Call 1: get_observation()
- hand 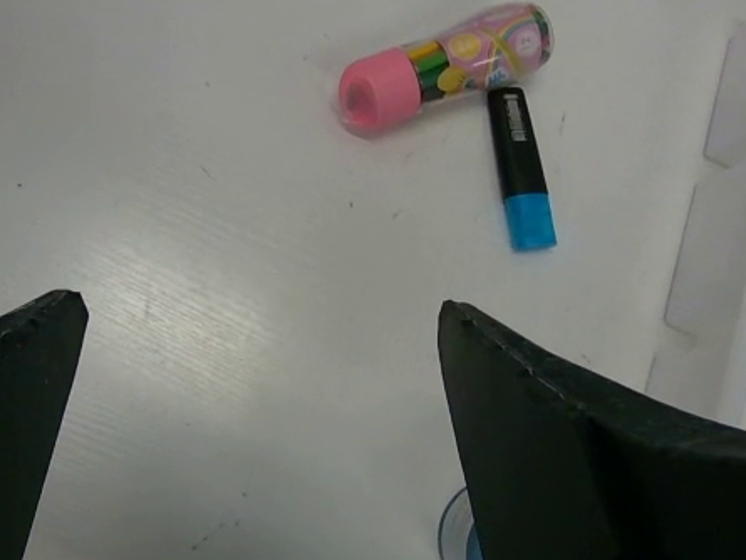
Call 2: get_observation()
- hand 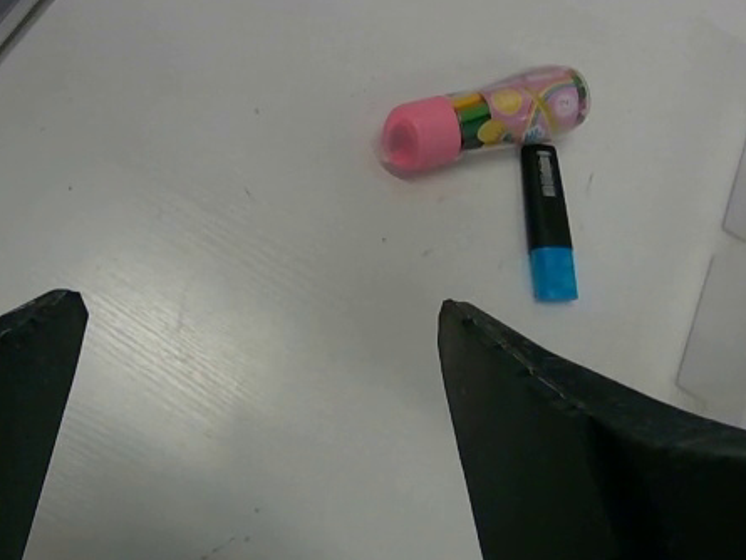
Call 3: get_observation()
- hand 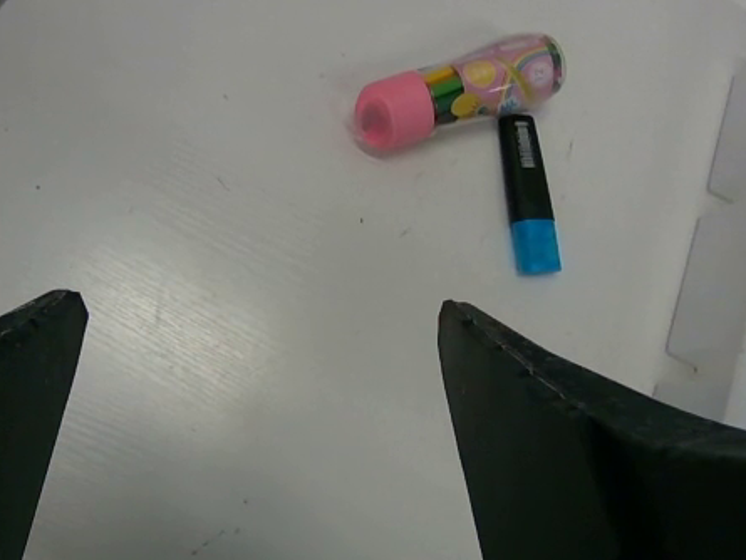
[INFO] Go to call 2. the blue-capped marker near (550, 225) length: 10 centimetres.
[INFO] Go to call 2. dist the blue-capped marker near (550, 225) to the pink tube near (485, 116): 8 centimetres.
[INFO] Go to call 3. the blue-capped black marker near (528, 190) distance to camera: 41 centimetres.
